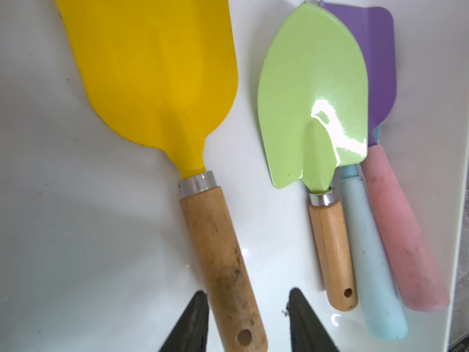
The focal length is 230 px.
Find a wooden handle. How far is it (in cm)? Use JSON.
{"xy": [205, 212], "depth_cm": 10.3}
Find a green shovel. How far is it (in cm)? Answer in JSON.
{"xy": [313, 88], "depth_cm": 13.5}
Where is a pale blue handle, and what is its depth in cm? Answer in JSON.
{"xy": [381, 303], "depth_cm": 14.9}
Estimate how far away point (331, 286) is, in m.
0.166
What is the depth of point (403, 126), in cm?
17.0
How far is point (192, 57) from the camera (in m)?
0.115
